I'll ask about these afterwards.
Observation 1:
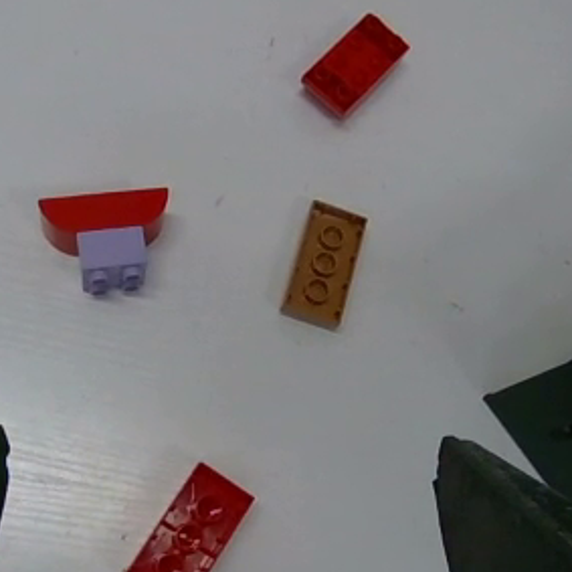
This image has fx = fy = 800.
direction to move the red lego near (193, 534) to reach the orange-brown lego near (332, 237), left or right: right
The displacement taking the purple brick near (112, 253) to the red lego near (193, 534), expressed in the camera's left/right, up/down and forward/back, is 39 millimetres right, 131 millimetres down and 9 millimetres back.
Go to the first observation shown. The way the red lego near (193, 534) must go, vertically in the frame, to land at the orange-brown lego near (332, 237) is up.
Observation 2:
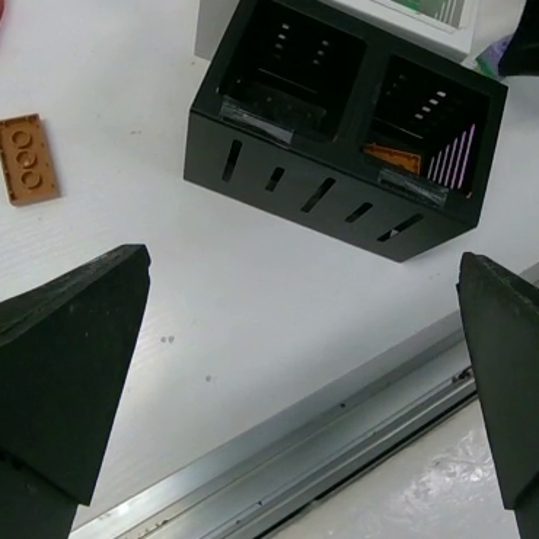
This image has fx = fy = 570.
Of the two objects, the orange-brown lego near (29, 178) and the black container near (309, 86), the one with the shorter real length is the orange-brown lego.
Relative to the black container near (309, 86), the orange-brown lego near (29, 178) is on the left in the image.
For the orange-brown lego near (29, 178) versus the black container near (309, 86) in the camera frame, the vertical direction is down.
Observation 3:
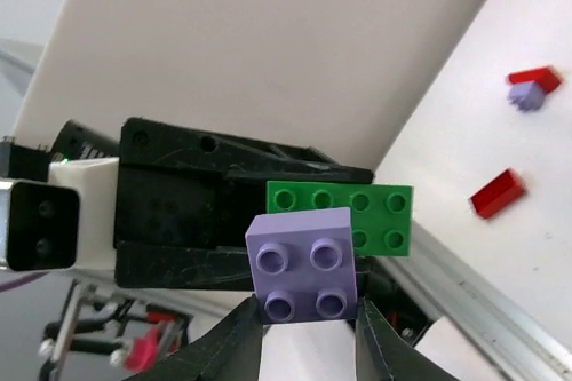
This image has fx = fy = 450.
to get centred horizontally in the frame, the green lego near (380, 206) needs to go left.
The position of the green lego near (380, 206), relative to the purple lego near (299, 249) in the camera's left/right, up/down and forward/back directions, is 30 millimetres right, 18 millimetres up and 50 millimetres forward.
